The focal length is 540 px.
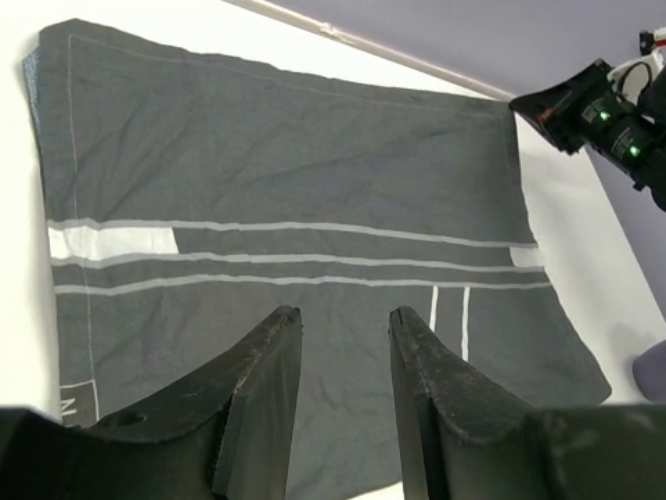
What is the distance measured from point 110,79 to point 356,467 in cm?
37.3

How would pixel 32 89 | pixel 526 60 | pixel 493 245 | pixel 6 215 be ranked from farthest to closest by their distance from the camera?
pixel 526 60
pixel 493 245
pixel 32 89
pixel 6 215

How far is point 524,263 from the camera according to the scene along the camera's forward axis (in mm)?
636

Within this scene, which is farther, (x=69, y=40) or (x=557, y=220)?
(x=557, y=220)

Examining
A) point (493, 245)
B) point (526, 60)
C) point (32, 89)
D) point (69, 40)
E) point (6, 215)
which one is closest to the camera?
point (6, 215)

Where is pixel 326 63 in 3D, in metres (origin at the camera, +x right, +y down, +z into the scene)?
(-0.008, -0.226, 0.658)

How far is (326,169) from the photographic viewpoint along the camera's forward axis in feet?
1.776

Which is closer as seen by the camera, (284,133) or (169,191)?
(169,191)

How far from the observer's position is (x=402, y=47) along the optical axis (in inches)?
30.34

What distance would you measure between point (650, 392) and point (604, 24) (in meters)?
0.548

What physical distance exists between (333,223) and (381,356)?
0.432 ft

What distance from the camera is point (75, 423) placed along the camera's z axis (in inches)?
12.90

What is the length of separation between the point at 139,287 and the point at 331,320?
0.506 feet

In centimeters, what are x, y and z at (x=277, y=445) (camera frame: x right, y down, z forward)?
(-1.1, 3.9, 11.0)

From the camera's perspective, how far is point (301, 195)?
507 mm

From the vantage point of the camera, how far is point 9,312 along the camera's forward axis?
0.342m

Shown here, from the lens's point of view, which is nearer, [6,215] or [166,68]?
[6,215]

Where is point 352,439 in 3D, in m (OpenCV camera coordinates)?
(0.015, 0.144, 0.412)

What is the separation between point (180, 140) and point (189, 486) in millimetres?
444

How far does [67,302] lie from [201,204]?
0.131 meters

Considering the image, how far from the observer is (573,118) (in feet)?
1.970

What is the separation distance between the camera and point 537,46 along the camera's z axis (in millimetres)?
820

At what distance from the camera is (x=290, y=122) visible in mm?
553
